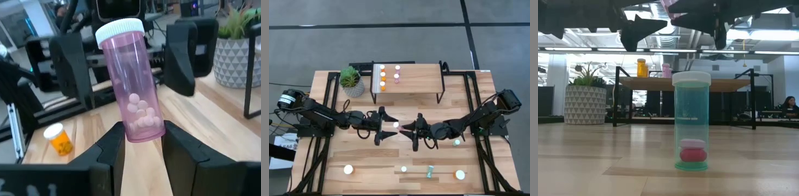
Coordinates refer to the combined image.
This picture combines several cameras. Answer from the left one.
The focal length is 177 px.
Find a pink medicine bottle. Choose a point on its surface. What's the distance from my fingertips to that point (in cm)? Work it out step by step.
Where the fingertips would meet: at (143, 129), depth ≈ 10.9 cm
Pink medicine bottle: at (130, 81), depth ≈ 9.2 cm
Ahead = object depth − fingertip depth = 9.2 − 10.9 = -1.7 cm
Right of the fingertips ≈ -0.8 cm
Down from the fingertips ≈ -2.7 cm
Straight-line distance = √(ahead² + right² + down²) = √((-1.7)² + (-0.8)² + (-2.7)²) = 3.3 cm
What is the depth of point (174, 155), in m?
0.08
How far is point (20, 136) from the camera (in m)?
0.49
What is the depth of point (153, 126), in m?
0.09
